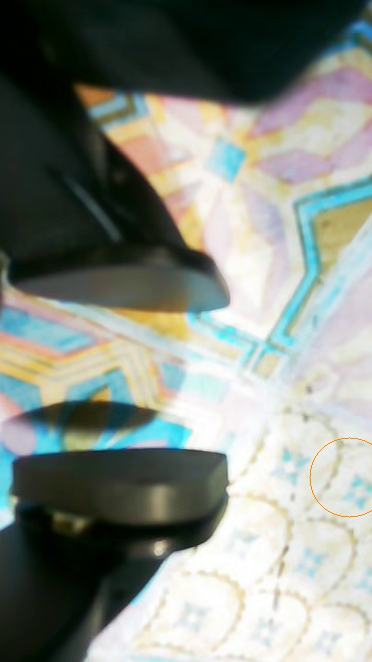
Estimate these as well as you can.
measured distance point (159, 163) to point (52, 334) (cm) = 5
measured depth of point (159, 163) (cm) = 14
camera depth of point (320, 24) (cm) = 14
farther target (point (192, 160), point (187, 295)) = point (192, 160)
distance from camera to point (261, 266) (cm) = 15
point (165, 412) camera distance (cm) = 15
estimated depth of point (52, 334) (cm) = 13
